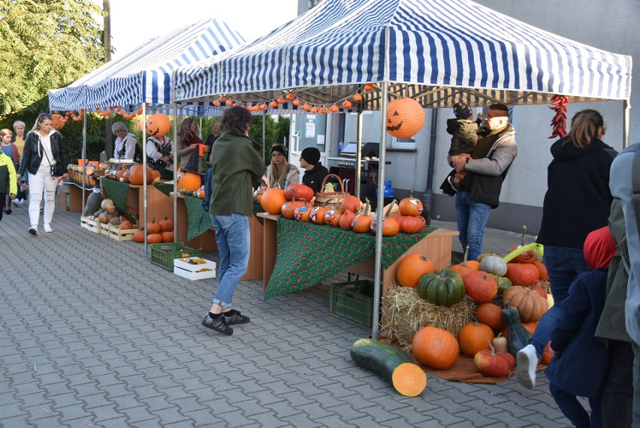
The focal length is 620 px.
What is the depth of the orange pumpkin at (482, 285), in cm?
503.1
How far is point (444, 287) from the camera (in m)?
4.922
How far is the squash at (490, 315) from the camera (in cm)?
497.7
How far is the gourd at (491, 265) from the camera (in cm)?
532.8
